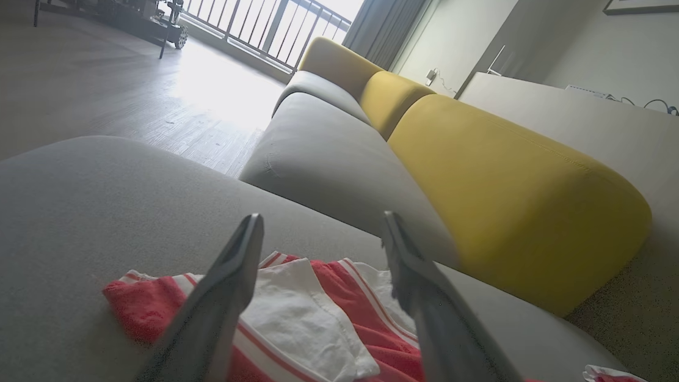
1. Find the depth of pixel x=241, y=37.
358 cm.
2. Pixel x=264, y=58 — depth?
363 cm.
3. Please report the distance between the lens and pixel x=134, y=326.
18 cm.
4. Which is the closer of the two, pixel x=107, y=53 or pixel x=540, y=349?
Pixel x=540, y=349.
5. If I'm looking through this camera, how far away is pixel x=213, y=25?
349 cm.
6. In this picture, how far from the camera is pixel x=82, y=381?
16 cm.
